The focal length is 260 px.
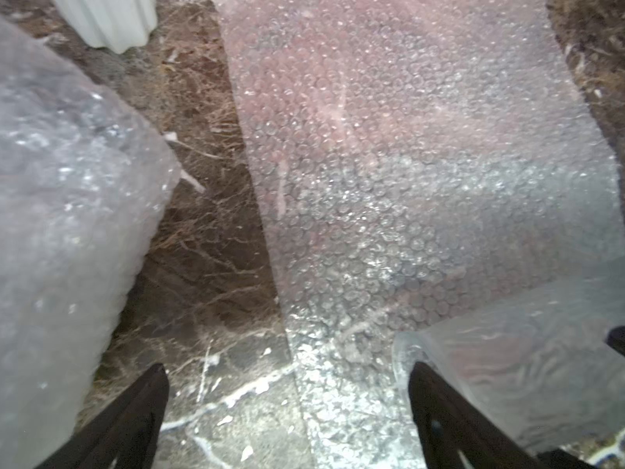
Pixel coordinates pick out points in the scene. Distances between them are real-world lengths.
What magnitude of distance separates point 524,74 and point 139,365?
0.374 m

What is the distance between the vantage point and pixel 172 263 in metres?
0.159

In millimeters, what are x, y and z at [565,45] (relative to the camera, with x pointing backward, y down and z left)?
(-271, -168, -239)

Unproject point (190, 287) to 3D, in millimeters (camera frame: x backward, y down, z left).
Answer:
(-161, 31, 78)

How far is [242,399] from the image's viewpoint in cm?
16.3

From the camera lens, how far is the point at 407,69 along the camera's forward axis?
22.1 cm

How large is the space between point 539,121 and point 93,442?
1.136 ft

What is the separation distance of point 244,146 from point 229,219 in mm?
49

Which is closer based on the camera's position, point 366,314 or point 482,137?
point 366,314

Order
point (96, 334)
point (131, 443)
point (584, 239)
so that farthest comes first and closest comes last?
point (584, 239) > point (96, 334) > point (131, 443)

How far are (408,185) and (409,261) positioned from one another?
54 mm

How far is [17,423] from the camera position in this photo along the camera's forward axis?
85 millimetres

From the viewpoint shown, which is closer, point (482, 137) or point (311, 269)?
point (311, 269)

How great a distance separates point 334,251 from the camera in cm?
18.9

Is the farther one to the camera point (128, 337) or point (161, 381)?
point (128, 337)

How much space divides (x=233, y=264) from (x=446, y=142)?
0.191 metres

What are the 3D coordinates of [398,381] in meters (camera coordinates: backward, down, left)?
(-0.191, 0.095, -0.059)

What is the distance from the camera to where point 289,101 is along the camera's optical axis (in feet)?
0.628

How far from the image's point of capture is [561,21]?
0.895 ft

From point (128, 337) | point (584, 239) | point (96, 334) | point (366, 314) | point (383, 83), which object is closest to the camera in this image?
point (96, 334)

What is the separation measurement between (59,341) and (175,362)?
0.238 ft

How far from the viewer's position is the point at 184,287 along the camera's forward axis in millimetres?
160

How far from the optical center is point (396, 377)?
192mm
